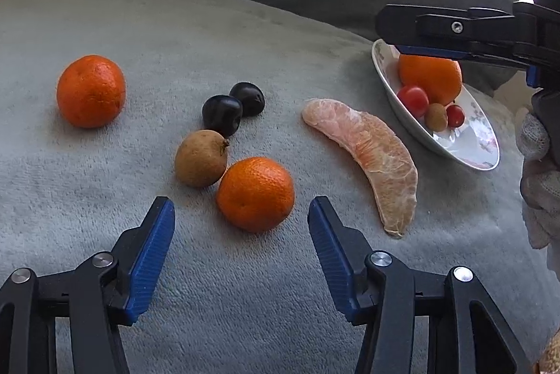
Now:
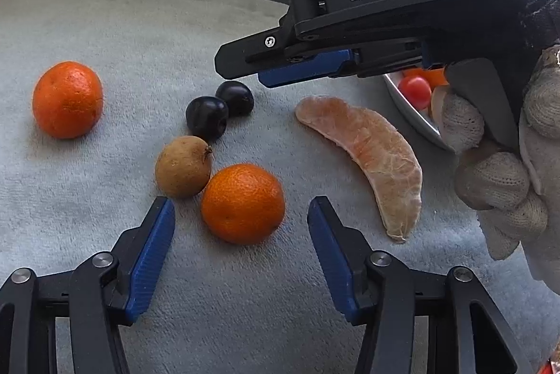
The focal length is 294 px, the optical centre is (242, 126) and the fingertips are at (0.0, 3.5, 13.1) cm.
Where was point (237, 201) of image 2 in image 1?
[253, 188]
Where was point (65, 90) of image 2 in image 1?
[92, 81]
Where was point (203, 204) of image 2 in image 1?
[220, 192]
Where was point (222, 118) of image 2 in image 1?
[237, 115]
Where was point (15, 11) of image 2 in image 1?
[32, 5]
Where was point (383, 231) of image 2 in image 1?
[381, 226]
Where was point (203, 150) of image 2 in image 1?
[222, 143]
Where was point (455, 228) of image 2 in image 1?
[448, 228]
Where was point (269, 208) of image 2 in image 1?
[282, 196]
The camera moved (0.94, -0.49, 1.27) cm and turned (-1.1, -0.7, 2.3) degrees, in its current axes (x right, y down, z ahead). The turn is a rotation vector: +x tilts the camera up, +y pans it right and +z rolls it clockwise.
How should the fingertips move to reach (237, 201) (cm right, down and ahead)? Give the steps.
In image 1: (253, 188)
Lens distortion: small
Corrected for the turn = (253, 188) rotated by (1.1, 0.7, -2.3) degrees = (259, 182)
Shift in x = 259 - 237 = 22 px
Pixels from centre = 259 - 242 = 17 px
Depth = (focal length · move right - pixels from centre · move ahead) / shift = (294 · 0.94 - 17 · 1.27) / 22 = (276.36 - 21.59) / 22 = 254.77 / 22 = 11.6 cm
Right of the camera = (x - centre x) · depth / focal length = (237 - 242) · 11.6 / 294 = -0.2 cm
Down from the camera = (y - centre y) · depth / focal length = (201 - 126) · 11.6 / 294 = 3.0 cm
From the fingertips = (right, down, depth) - fingertips = (-0.2, 3.0, 11.6) - (0.0, 3.5, 13.1) = (-0.2, -0.5, -1.5) cm
Would the fingertips close on that exact spot? yes
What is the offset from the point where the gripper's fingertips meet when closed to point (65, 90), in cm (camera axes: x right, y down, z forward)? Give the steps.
In image 1: (92, 81)
Lens distortion: too large to triangulate
Depth ≈ 12.1 cm
Right of the camera ≈ -8.4 cm
Down from the camera ≈ -1.8 cm
From the fingertips = (right, down, depth) - fingertips = (-8.4, -1.8, 12.1) - (0.0, 3.5, 13.1) = (-8.4, -5.3, -1.0) cm
Would the fingertips close on that exact spot? no
